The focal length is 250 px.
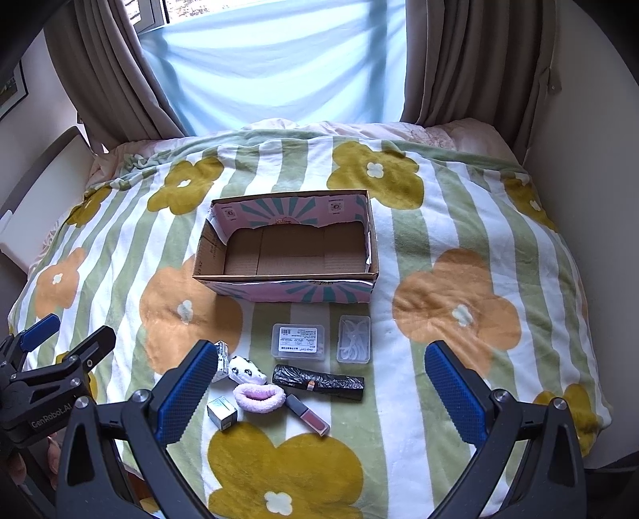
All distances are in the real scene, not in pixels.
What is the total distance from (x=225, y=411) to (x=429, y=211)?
0.556 m

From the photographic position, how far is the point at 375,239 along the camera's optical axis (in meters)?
0.379

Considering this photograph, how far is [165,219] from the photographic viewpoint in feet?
1.834

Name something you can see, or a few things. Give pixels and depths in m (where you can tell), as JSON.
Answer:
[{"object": "black roll", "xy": [318, 382], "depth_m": 0.354}, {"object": "pink fluffy band", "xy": [258, 396]}, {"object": "labelled clear case", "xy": [298, 341]}, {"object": "open cardboard box", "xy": [288, 280], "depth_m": 0.376}, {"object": "striped blanket", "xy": [459, 224], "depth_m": 0.452}, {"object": "white spotted sock", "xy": [246, 370], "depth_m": 0.362}]

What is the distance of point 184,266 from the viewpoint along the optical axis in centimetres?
50.7

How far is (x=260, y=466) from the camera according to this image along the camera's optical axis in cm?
27.0

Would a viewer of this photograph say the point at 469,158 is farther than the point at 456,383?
Yes

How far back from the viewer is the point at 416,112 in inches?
27.73

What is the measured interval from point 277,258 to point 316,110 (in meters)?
0.804

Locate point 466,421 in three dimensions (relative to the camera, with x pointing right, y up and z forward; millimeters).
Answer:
(56, -56, 68)

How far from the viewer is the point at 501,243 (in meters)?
0.412

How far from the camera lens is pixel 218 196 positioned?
1.877 ft

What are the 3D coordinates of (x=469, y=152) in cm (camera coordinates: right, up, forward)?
(48.6, 39.1, 61.7)

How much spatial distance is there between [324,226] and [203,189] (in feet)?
1.207

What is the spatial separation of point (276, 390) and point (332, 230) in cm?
32.7

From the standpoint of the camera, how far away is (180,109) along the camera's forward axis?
82.9 centimetres

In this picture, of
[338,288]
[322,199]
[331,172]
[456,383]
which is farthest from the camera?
[331,172]

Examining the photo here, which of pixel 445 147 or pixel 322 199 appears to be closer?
pixel 322 199
